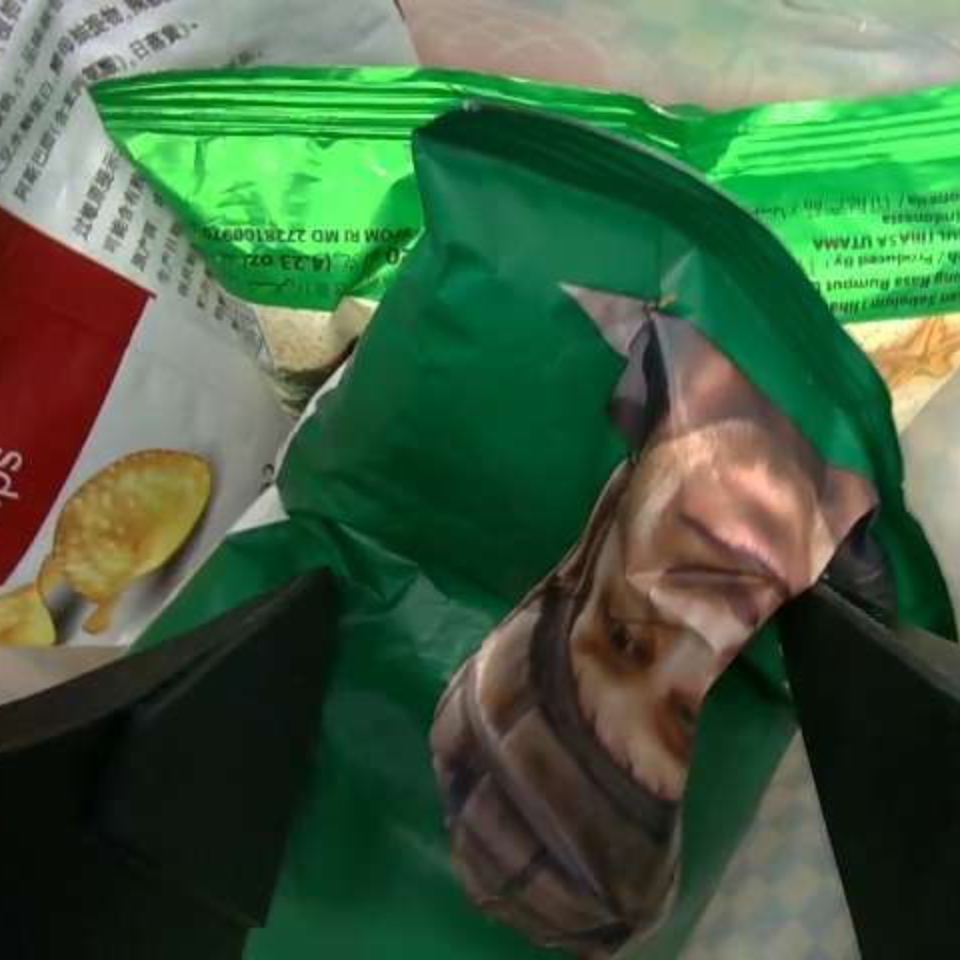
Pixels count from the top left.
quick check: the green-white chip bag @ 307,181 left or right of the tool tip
Should be left.
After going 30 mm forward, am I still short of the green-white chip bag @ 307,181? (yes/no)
Yes
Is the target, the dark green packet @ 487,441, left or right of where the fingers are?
Left, no doubt.
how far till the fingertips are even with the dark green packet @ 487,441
The dark green packet @ 487,441 is 7 mm ahead.
